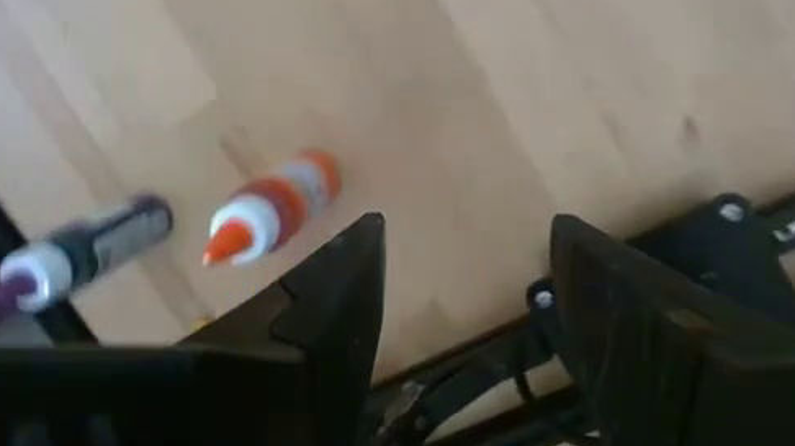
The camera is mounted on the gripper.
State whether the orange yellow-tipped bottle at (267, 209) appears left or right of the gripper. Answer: left
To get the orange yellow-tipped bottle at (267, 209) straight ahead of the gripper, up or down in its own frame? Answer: down
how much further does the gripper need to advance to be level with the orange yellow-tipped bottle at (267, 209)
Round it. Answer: approximately 5 inches
